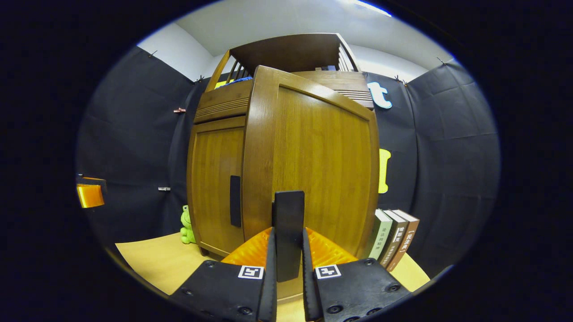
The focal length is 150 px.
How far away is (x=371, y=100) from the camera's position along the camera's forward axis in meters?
0.27

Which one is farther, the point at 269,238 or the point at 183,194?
the point at 183,194

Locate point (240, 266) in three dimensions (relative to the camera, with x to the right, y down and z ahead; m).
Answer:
(-0.028, 0.068, 0.061)

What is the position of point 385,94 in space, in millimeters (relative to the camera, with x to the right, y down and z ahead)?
(730, -589, 764)

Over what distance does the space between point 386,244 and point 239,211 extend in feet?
1.56

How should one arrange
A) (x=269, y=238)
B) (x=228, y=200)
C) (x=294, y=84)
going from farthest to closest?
(x=228, y=200), (x=294, y=84), (x=269, y=238)

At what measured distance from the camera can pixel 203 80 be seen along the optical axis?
94.1 centimetres

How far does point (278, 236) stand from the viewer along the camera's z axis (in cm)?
11.9

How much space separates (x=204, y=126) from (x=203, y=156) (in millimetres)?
109

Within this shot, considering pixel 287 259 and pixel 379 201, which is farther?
pixel 379 201

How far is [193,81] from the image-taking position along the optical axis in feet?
3.09

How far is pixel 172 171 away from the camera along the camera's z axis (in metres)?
0.82

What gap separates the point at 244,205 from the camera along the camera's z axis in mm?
142

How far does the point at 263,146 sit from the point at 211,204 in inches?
13.04

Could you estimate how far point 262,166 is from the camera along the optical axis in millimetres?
151

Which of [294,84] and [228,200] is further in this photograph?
[228,200]

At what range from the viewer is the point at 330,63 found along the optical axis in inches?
24.30

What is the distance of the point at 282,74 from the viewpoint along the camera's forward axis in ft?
0.53

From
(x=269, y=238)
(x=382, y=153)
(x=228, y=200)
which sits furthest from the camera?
(x=382, y=153)

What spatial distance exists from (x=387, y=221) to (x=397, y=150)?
2.172 feet

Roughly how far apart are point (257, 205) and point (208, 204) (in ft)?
1.02

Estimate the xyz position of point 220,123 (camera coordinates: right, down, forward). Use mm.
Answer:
(-194, -136, 372)

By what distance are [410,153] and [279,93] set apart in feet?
3.37
